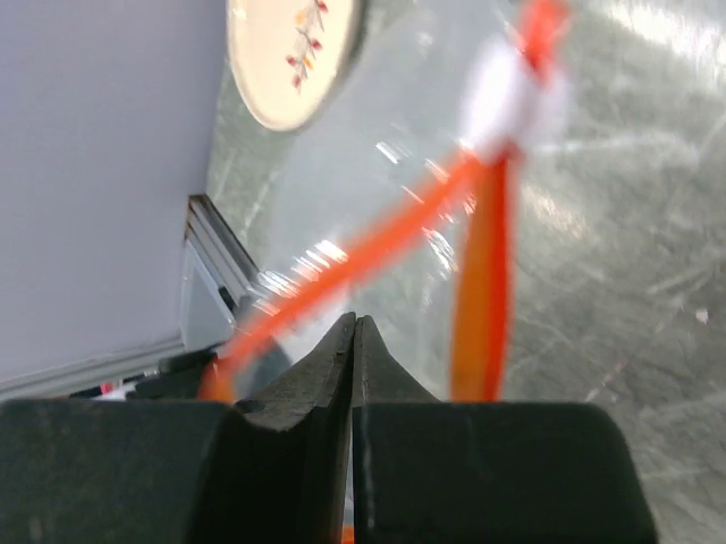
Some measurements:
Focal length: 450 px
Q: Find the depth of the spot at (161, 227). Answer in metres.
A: 0.640
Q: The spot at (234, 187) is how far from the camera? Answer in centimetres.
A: 53.7
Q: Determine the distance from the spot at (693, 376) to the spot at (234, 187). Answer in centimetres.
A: 48.3
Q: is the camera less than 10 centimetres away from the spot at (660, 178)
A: no
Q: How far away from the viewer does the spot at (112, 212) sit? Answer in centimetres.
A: 58.1
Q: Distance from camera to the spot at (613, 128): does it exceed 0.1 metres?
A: yes
